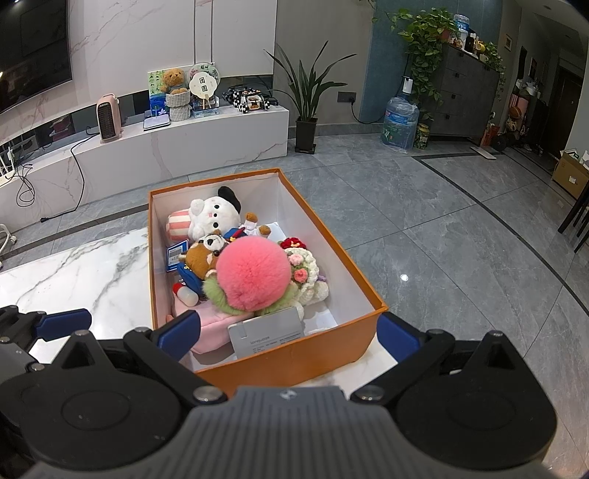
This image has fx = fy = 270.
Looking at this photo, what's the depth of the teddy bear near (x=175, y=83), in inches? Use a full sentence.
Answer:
The camera is separated from the teddy bear near (x=175, y=83) by 47.2 inches.
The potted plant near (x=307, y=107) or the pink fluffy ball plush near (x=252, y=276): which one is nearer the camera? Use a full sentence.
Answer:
Comparing the potted plant near (x=307, y=107) with the pink fluffy ball plush near (x=252, y=276), the nearer to the camera is the pink fluffy ball plush.
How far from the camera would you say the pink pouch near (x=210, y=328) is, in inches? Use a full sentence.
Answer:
From where the picture was taken, the pink pouch near (x=210, y=328) is about 11.0 inches away.
